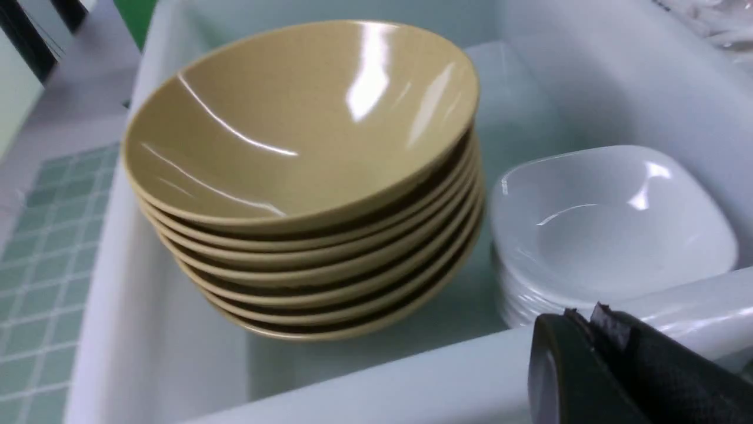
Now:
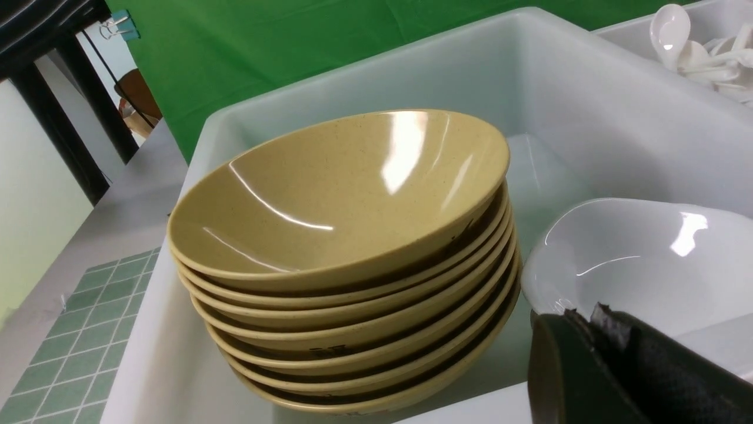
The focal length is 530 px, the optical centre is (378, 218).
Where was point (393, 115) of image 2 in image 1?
[362, 26]
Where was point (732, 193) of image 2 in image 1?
[693, 137]
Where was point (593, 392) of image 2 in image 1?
on the gripper
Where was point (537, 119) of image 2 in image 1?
[515, 26]
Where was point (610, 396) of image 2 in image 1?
on the gripper
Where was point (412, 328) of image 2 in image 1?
[376, 269]
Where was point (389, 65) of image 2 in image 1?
out of view
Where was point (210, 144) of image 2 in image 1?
[166, 42]
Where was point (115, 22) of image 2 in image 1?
out of view
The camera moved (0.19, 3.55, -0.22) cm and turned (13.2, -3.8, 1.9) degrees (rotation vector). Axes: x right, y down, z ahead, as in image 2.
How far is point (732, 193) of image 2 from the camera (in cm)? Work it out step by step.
In image 1: (693, 137)
Lens distortion: small
Corrected for the turn = (693, 137) rotated by (-13.2, 3.8, -1.9) degrees = (738, 248)
Parallax in y = 248 - 193 = 55 px
Pixels from centre = 248 - 218 = 30 px
Depth = (focal length * move down - pixels from centre * move ahead) / parallax = (530 * 3.55 - 30 * (-0.22)) / 55 = (1881.5 - (-6.6)) / 55 = 1888.1 / 55 = 34.3 cm
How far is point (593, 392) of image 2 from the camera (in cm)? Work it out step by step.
In image 1: it moves with the camera, so can't triangulate
Depth by eye ~ 7.7 cm
